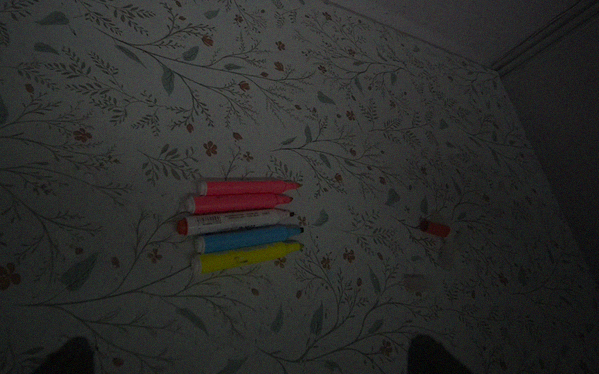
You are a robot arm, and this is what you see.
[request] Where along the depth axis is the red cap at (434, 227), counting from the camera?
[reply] approx. 492 mm
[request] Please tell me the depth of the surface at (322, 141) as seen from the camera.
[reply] approx. 460 mm
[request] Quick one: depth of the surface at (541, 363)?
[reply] approx. 521 mm
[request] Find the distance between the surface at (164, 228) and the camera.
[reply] approx. 306 mm
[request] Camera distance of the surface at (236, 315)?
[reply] approx. 315 mm
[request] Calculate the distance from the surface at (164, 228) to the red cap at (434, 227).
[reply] approx. 358 mm
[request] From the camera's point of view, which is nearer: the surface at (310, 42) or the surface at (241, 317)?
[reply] the surface at (241, 317)
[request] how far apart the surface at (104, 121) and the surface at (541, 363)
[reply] approx. 622 mm
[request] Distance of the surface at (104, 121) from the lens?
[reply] approx. 310 mm
